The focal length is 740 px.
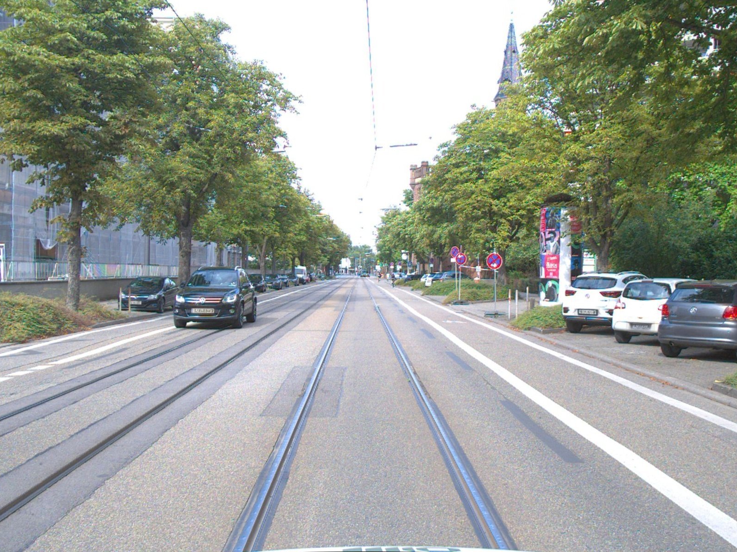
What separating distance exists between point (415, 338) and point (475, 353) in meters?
3.11

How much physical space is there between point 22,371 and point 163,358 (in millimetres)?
2358

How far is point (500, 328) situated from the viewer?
22367 millimetres

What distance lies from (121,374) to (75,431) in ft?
12.6

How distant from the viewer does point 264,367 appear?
11.8m

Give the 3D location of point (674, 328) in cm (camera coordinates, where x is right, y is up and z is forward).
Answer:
(576, -94, 1406)

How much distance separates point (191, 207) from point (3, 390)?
27.7 m

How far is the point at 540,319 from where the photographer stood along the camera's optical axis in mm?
21571

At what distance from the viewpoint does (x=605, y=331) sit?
2039 cm

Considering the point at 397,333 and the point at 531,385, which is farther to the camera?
the point at 397,333

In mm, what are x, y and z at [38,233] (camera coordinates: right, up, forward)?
(-20533, 2498, 46081)

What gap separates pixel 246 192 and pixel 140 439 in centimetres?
3932

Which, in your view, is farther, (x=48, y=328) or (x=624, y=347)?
(x=48, y=328)

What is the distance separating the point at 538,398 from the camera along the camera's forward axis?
9.37 m

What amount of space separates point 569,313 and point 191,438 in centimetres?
1521

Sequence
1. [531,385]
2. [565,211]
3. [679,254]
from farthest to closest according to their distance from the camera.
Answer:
[679,254] → [565,211] → [531,385]

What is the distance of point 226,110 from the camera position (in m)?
34.8

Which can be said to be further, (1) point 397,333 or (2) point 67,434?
(1) point 397,333

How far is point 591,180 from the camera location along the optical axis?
2254cm

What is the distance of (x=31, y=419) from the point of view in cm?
756

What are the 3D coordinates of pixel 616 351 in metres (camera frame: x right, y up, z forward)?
(5.14, -1.50, 15.49)

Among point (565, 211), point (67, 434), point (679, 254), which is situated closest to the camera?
point (67, 434)

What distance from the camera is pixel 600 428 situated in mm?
7627
